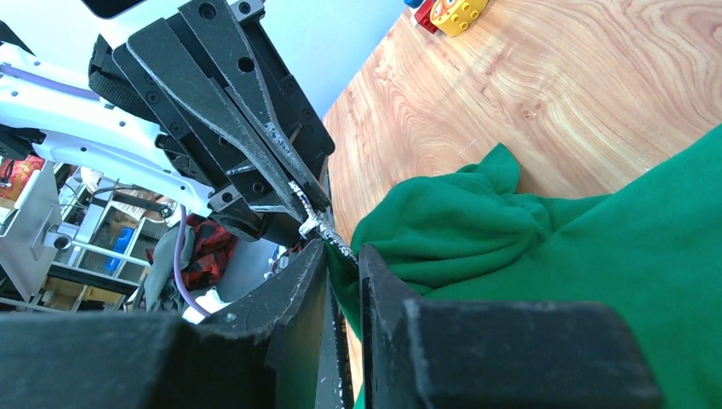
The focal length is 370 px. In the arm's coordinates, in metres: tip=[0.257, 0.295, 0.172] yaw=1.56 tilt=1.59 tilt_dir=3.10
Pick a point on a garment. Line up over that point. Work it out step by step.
Garment: at (477, 242)
Going straight down, the gripper lands at: (342, 246)
Offset right in the image ≈ 0.008 m
Offset up in the image ≈ 0.042 m
Image right, in the arm's axes = (cos(yaw), sin(yaw)) = (cos(1.56), sin(1.56)) = (0.011, 1.000)
Image up, in the arm's axes = (-sin(yaw), cos(yaw)) = (-1.000, 0.011)
Move = offset right * image right + offset up * image up = 0.008 * (0.011, 1.000) + 0.042 * (-1.000, 0.011) = (-0.042, 0.008) m
Goal = tip + move = (0.257, 0.295) + (-0.042, 0.008) = (0.215, 0.303) m
Distance to move = sqrt((-0.042)^2 + 0.008^2) = 0.043 m
Lined up before the move (within 0.02 m)? 0.043 >= 0.02, so no
